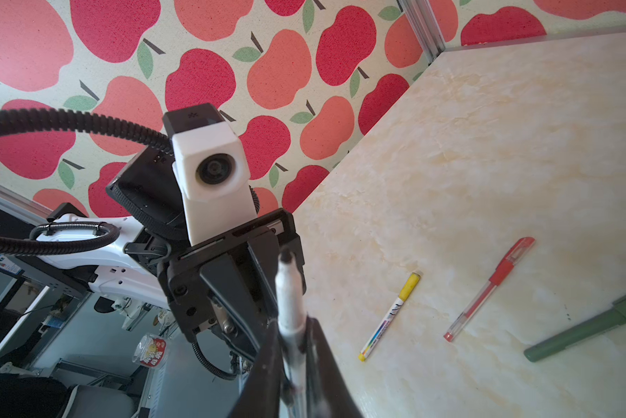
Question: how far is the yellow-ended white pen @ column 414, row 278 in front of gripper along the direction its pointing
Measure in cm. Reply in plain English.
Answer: In the gripper's forward direction, the gap from the tips to the yellow-ended white pen @ column 414, row 278 measures 20.0 cm.

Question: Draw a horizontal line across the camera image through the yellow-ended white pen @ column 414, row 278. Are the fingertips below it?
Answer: Yes.

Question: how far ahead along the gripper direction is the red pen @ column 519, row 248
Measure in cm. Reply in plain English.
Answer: The along-axis distance from the fingertips to the red pen @ column 519, row 248 works out to 16.8 cm.

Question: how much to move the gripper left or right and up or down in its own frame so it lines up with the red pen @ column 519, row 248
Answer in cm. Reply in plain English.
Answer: To line the gripper up with the red pen @ column 519, row 248 in its own frame, it should move 27.3 cm right and 8.8 cm down.

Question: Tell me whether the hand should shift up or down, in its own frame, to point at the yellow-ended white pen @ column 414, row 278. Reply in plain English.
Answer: In the gripper's own frame, the vertical direction toward the yellow-ended white pen @ column 414, row 278 is down.

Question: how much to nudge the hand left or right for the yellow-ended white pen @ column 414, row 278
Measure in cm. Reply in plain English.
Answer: In the left-right direction, the yellow-ended white pen @ column 414, row 278 is displaced from the claw by 17.9 cm right.

